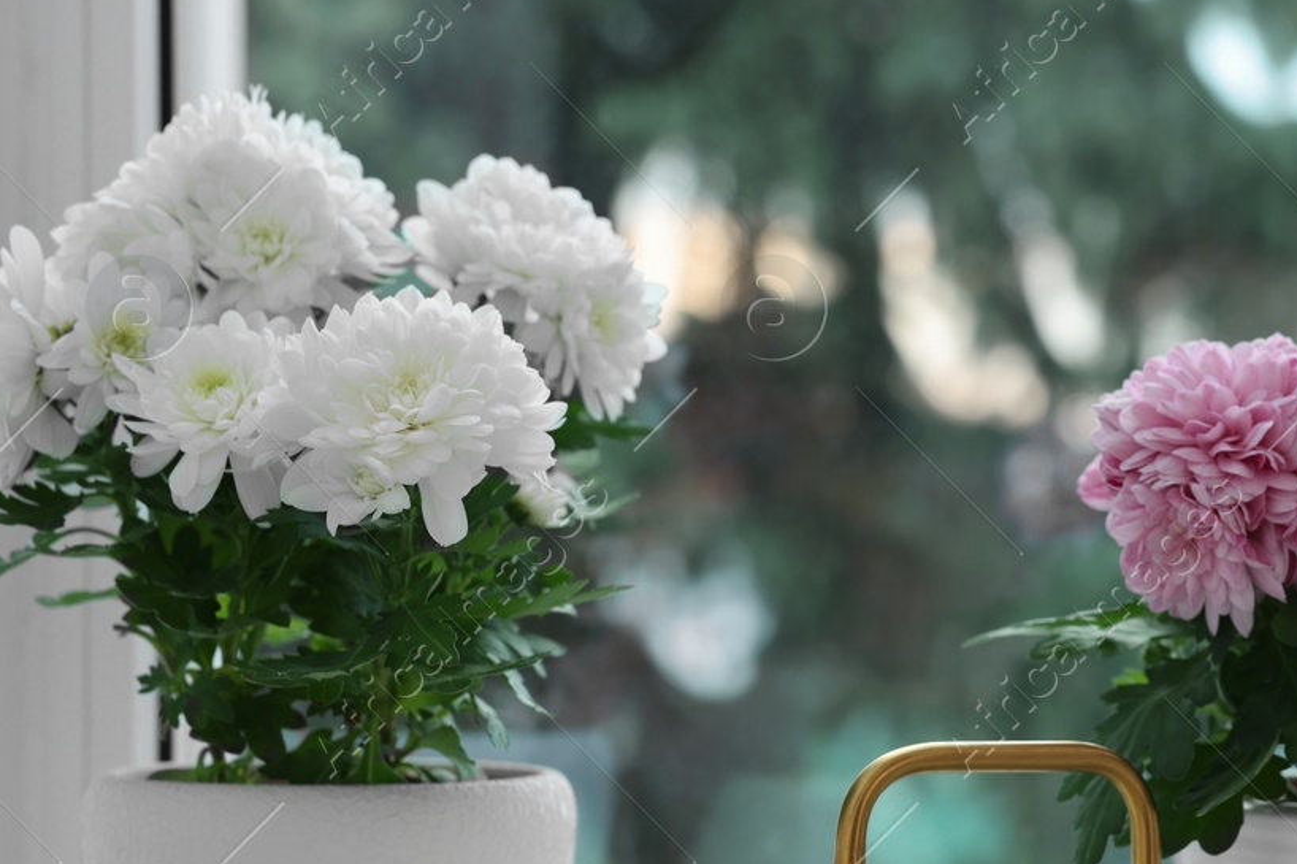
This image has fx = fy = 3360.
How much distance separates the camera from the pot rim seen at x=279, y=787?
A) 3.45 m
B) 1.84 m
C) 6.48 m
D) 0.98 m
D
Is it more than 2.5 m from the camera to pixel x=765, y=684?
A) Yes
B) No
B
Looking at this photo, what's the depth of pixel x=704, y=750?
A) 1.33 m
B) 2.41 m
A
